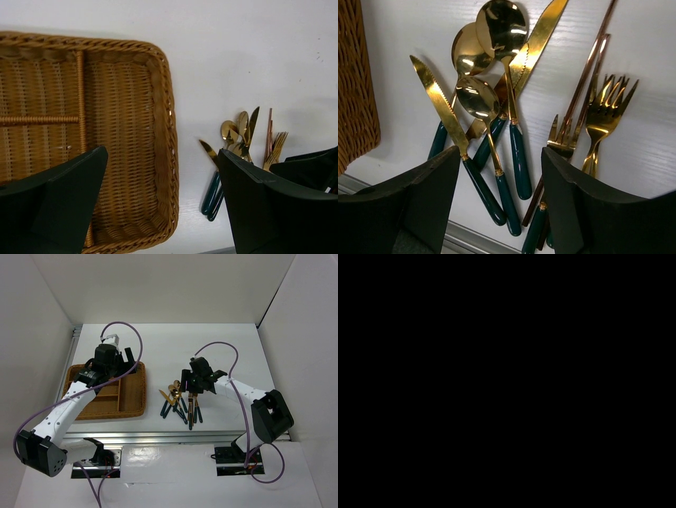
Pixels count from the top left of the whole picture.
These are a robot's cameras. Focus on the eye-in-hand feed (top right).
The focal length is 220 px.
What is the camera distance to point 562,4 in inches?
6.29

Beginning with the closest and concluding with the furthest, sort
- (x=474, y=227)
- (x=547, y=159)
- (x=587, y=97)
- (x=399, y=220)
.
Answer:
1. (x=399, y=220)
2. (x=547, y=159)
3. (x=587, y=97)
4. (x=474, y=227)

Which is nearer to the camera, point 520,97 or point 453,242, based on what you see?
point 520,97

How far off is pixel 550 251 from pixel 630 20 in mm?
240

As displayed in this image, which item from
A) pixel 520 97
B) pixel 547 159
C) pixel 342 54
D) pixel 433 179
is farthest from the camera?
pixel 342 54

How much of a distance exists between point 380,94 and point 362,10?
0.299 ft

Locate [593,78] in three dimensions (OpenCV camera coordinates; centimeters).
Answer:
(6.6, -3.7, 16.9)

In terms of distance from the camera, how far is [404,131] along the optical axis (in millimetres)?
274

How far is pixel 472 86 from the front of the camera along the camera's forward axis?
179 millimetres

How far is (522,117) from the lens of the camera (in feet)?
0.675

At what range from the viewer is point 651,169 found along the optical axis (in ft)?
0.585

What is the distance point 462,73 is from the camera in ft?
0.651

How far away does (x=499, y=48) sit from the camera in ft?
0.574

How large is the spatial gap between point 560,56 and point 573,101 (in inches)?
1.46

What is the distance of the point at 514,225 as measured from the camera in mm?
247

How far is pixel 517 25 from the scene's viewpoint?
0.168 metres

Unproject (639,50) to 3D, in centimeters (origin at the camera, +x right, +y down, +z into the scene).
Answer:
(9.3, -5.3, 15.3)

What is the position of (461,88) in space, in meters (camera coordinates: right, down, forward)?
(-0.038, -0.033, 0.186)

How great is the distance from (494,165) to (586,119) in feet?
0.335

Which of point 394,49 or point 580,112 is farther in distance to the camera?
point 394,49

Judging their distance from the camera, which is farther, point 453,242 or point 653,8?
point 453,242

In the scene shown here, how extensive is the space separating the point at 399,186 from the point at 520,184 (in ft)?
0.504
